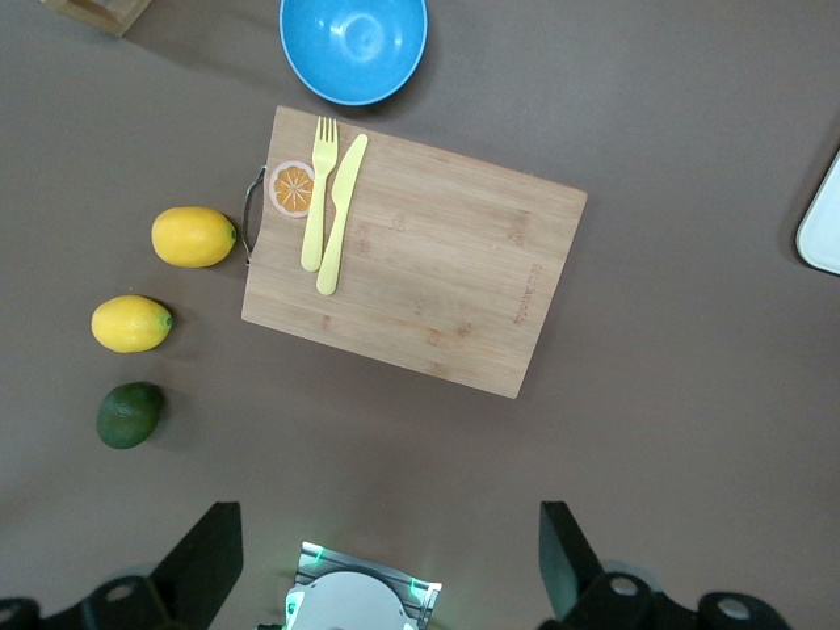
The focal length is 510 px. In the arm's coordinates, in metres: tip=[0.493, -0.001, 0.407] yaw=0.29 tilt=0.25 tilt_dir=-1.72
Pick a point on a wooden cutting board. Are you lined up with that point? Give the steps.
Wooden cutting board: pixel (433, 263)
Where the gripper would land: (454, 263)
Offset right in the picture ≈ -0.022 m
Offset up in the picture ≈ 0.000 m
Picture right, in the arm's axes = (cos(yaw), sin(yaw)) = (cos(0.29), sin(0.29)) = (0.958, 0.286)
Picture up, in the arm's axes = (-sin(yaw), cos(yaw)) = (-0.286, 0.958)
Move = offset right × picture right + offset up × picture up = -0.022 × (0.958, 0.286) + 0.000 × (-0.286, 0.958) = (-0.021, -0.006) m
Target = tip + move = (0.493, -0.001) + (-0.021, -0.006) = (0.472, -0.007) m
Distance to move = √((-0.021)² + (-0.006)²) = 0.022 m
Lined up (within 0.02 m)? 0.022 ≥ 0.02, so no
